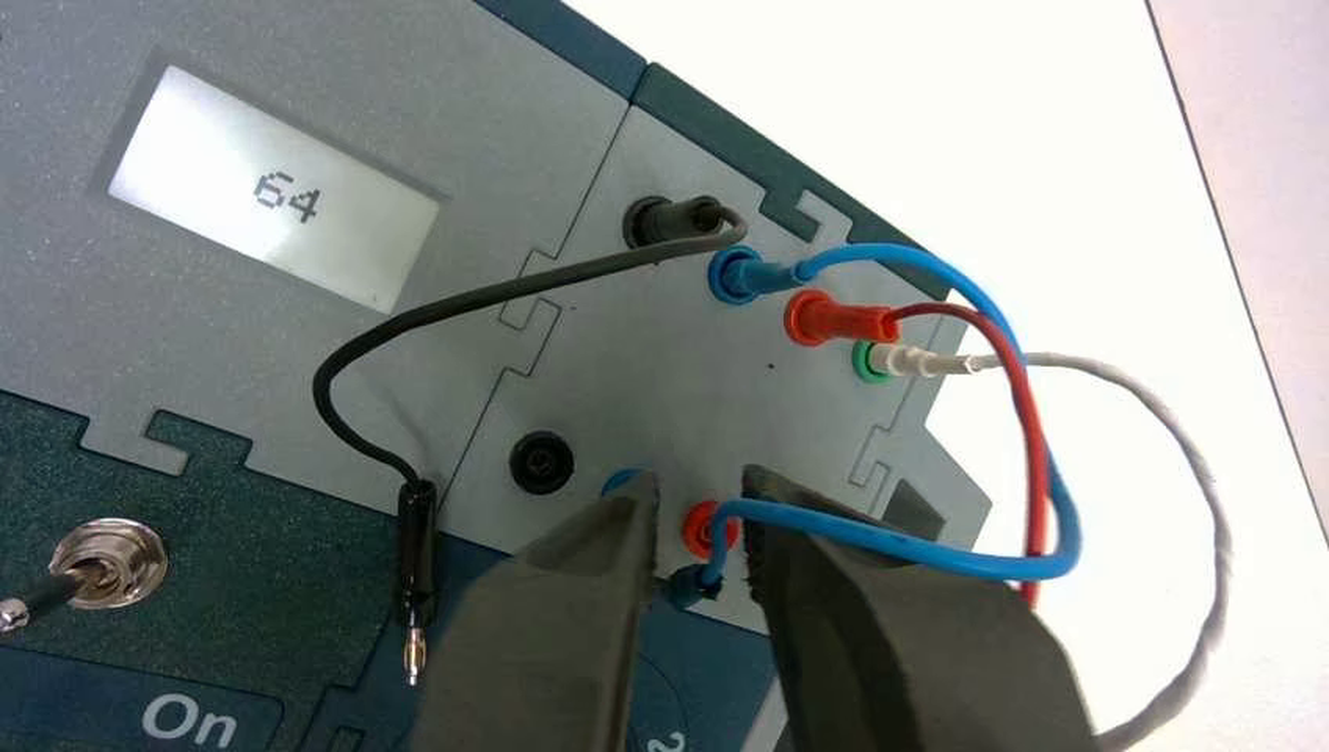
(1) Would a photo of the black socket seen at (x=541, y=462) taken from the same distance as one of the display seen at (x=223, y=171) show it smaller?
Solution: Yes
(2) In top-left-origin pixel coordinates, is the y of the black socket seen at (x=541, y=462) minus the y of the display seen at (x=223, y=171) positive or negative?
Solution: Positive
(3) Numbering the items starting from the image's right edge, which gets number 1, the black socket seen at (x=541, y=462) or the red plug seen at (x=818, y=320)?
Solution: The red plug
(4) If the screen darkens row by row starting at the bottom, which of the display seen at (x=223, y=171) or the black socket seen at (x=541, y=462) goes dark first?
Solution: The black socket
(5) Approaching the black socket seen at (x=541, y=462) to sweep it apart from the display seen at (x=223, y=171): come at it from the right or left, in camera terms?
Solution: Left
